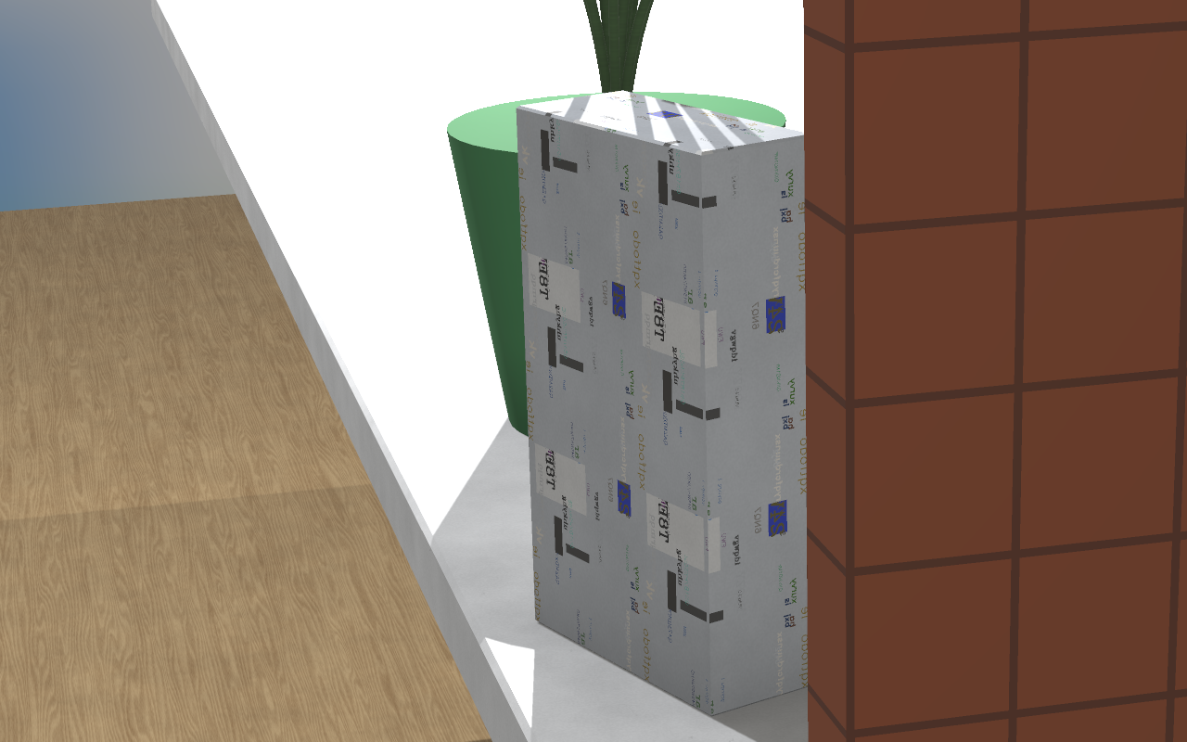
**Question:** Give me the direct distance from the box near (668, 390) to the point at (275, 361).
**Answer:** About 350.7 centimeters.

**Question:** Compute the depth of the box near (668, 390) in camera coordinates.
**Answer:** It's roughly 75.2 centimeters from the lens.

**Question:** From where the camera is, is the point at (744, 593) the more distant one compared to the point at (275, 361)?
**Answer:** no

